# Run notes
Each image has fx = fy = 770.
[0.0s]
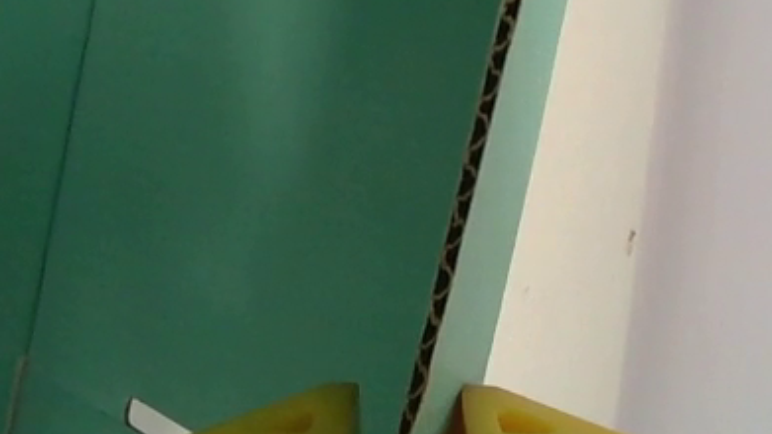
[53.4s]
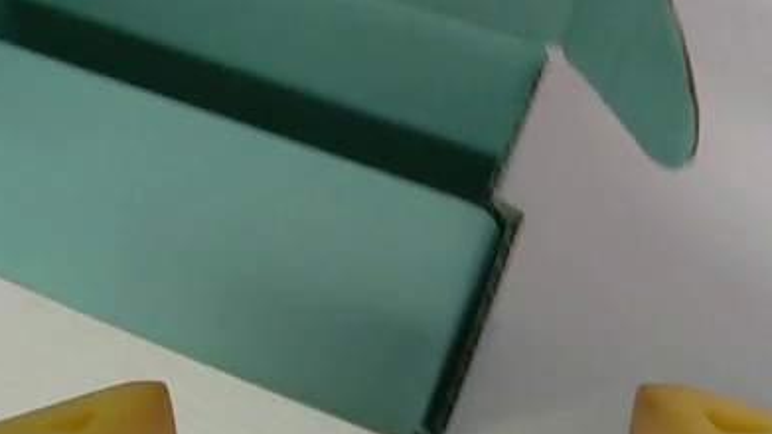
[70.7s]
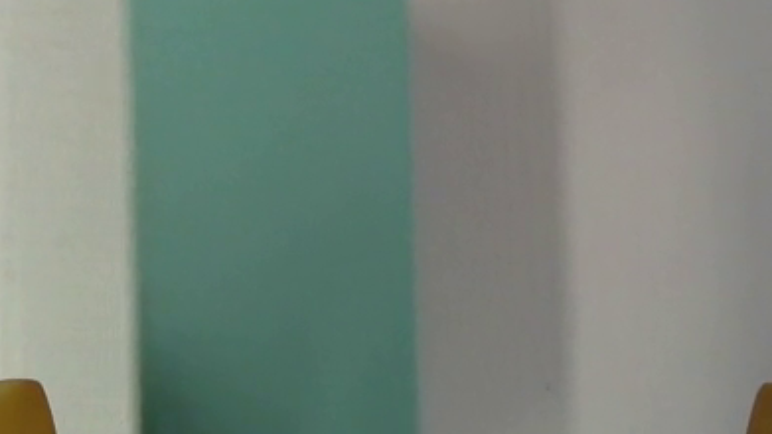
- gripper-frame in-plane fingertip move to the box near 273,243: left 1.8 centimeters / up 1.3 centimeters
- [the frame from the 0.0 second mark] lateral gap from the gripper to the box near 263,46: left 2.5 centimeters
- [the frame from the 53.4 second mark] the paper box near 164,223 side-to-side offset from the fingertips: left 4.2 centimeters
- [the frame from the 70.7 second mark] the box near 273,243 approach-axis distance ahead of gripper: 1.8 centimeters
